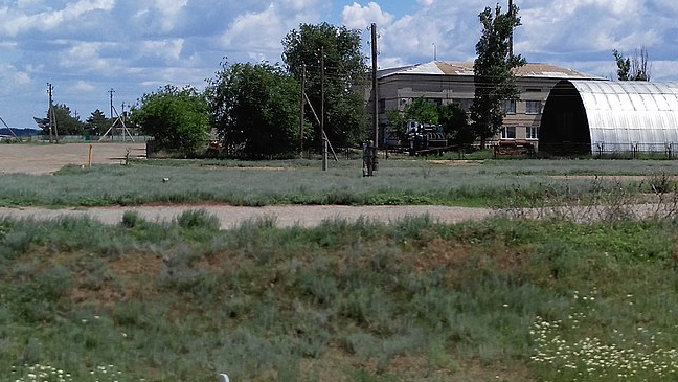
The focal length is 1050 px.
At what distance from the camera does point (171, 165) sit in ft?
194

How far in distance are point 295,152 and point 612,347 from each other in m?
64.5

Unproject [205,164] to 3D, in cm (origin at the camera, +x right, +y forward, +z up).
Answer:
(-751, 6166, 155)

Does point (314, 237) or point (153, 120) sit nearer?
point (314, 237)

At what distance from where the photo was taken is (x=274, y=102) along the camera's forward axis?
251 feet

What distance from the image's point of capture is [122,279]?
1859 centimetres

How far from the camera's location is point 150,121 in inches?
3072

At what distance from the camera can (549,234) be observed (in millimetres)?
21160

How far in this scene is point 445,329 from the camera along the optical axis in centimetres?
1717

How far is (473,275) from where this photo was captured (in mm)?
19161

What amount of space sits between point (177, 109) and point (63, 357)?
205ft

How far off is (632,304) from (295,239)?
6.62 meters

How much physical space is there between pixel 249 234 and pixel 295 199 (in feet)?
35.6

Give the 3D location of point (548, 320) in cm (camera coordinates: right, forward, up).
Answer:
(351, 1737, -217)

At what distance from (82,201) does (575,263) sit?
52.9 ft

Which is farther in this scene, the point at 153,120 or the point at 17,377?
the point at 153,120

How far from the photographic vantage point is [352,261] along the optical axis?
19.4m

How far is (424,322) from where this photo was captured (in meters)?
17.5

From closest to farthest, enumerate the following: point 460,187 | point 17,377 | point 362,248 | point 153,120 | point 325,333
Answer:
point 17,377 < point 325,333 < point 362,248 < point 460,187 < point 153,120

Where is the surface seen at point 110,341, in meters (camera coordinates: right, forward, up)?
(-3.31, 16.19, -2.19)

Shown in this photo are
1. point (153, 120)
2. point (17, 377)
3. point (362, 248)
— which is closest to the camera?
point (17, 377)

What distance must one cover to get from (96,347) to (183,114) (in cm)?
6134

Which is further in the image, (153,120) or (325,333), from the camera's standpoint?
(153,120)
